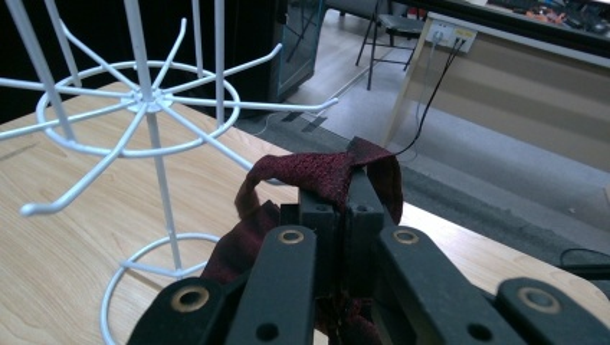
(1) From the camera, how far is the surface at [524, 147] in cm? Number only.
Solution: 186.6
(2) please estimate depth for the surface at [79, 283]
Give it in cm. Number only.
Solution: 29.2
(3) Is the camera more than 70 cm away from the surface at [451, 40]? Reply YES or NO.
Solution: YES.
